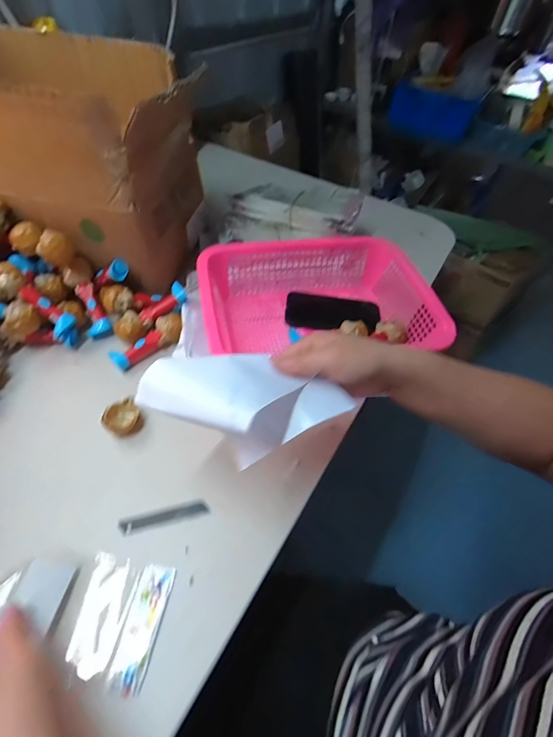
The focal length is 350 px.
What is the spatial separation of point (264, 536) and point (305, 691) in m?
0.226

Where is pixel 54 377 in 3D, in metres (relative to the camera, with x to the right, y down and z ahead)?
(-0.331, 0.014, 0.528)

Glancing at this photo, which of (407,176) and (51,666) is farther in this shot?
(407,176)

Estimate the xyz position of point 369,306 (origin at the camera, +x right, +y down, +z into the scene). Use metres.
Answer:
(0.166, -0.111, 0.636)

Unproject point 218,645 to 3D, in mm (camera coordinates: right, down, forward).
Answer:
(-57, 272, 347)

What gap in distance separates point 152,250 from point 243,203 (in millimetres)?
241

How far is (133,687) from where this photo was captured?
0.312m

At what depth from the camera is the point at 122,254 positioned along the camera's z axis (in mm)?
557

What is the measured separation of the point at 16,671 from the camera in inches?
10.87

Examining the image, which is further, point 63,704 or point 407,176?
point 407,176

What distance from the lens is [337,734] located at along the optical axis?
320mm

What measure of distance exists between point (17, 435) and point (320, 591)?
1.588 feet

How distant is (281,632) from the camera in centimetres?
48.7

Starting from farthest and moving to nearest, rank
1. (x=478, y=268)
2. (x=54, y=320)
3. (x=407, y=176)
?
1. (x=407, y=176)
2. (x=478, y=268)
3. (x=54, y=320)

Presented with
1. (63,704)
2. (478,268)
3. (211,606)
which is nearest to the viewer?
(63,704)

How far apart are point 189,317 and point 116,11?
0.745 meters

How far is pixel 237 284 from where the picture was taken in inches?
24.52

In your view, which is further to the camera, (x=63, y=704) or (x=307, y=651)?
(x=307, y=651)

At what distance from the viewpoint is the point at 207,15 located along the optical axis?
1.054 meters

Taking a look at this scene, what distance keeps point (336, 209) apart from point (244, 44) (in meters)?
0.900

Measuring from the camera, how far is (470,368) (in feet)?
1.173

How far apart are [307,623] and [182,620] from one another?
23.0 centimetres

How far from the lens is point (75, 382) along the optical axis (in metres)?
0.530
